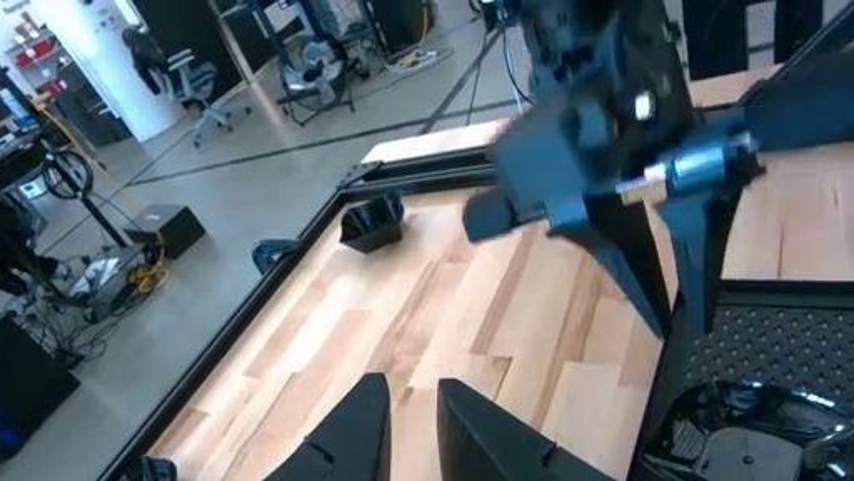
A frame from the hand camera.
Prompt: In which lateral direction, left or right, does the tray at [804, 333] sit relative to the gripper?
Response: Right.

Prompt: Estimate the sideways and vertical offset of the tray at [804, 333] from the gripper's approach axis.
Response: 11.3 inches right; 3.4 inches down.

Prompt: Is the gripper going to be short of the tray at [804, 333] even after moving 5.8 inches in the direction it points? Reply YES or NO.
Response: YES.

